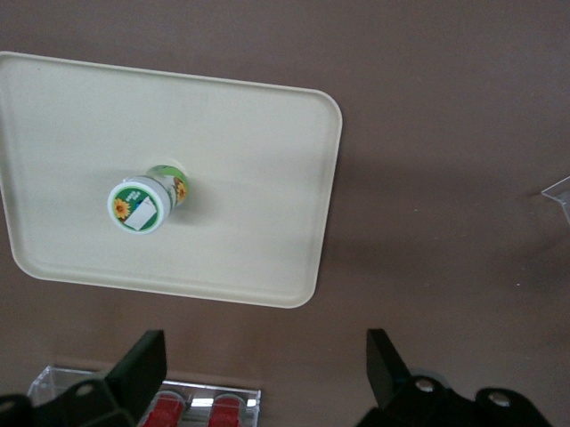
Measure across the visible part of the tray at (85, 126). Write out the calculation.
Physical size ≈ 27.2 cm
Opposite edges: (146, 290), (172, 74)
Size in the image = √((172 − 146)² + (290 − 74)²) = 218 px
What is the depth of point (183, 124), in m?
0.379
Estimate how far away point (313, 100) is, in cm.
36.7
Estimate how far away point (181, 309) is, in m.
0.462
